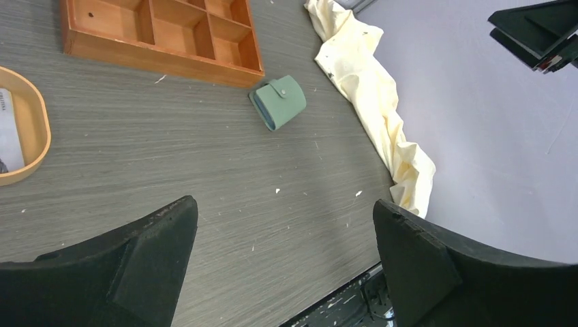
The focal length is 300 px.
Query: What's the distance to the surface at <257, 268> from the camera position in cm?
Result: 42.2 centimetres.
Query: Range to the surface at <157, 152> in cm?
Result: 36.9 centimetres.
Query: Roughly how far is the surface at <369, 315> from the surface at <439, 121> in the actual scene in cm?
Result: 54.6 centimetres.
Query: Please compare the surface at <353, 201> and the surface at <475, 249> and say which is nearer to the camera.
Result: The surface at <475, 249>.
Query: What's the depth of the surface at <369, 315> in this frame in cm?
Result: 55.2 centimetres.
